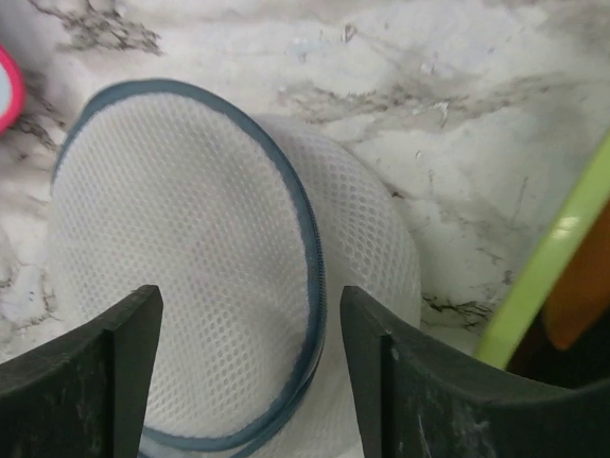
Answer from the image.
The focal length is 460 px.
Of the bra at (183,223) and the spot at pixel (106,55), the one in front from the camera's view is the bra at (183,223).
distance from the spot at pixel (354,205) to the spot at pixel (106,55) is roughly 18 centimetres
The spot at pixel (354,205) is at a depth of 18 centimetres.
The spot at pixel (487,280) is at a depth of 21 centimetres.
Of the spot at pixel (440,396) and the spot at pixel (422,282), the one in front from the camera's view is the spot at pixel (440,396).
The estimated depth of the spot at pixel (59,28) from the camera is 26 centimetres.
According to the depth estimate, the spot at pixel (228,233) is 19 centimetres from the camera.
